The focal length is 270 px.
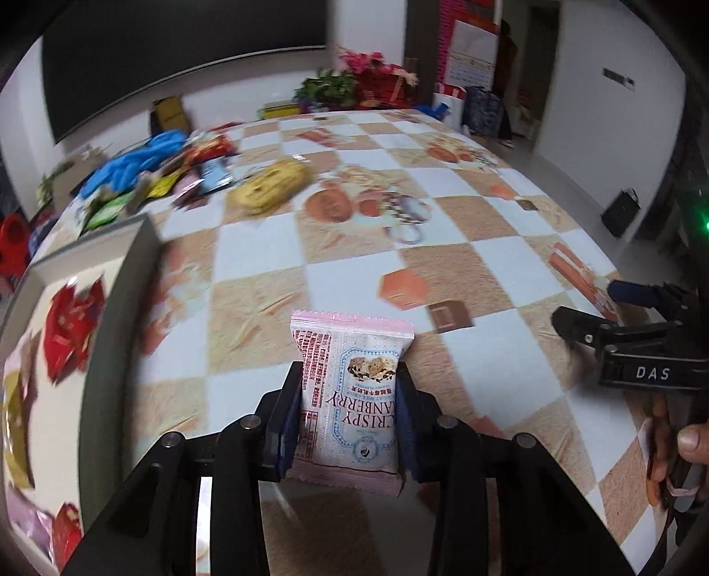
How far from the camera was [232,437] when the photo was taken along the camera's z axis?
6.7cm

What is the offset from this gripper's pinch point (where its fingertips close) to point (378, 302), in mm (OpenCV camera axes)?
(17, -35, 25)

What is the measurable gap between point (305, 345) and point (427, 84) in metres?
1.71

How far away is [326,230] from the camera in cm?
19.6

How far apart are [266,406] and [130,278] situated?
0.13 meters

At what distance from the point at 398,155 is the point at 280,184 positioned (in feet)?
0.54

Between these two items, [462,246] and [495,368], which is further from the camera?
[462,246]

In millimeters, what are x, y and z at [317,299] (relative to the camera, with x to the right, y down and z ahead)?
(-17, -2, 156)

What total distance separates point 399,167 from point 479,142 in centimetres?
157.6

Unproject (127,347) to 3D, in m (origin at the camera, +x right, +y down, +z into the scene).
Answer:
(-0.133, 0.027, 0.123)

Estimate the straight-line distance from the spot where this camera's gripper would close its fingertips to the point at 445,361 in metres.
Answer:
0.05

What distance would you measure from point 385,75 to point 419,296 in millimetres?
1463

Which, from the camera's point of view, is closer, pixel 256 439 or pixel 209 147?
pixel 256 439

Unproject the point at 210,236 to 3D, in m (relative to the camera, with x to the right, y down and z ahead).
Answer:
(-0.109, -0.053, 0.193)

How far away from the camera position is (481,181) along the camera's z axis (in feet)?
0.87

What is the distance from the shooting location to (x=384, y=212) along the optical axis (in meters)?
0.21

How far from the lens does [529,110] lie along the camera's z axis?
2194 millimetres

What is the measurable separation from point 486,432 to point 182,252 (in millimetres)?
232

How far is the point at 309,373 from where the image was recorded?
0.11 meters

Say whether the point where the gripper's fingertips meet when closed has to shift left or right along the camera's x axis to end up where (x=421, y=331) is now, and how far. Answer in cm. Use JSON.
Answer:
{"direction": "right", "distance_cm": 4.0}

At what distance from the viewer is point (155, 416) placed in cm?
10.6

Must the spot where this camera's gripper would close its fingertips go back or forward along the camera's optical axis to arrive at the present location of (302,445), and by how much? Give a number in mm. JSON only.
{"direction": "back", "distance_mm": 32}

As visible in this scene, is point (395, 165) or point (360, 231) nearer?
point (360, 231)

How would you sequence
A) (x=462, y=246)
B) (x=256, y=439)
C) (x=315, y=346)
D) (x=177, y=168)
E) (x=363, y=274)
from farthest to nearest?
(x=177, y=168)
(x=462, y=246)
(x=363, y=274)
(x=315, y=346)
(x=256, y=439)

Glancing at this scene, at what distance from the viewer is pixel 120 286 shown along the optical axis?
12.3cm

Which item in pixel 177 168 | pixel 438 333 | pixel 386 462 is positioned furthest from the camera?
pixel 177 168

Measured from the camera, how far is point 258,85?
1.09 metres
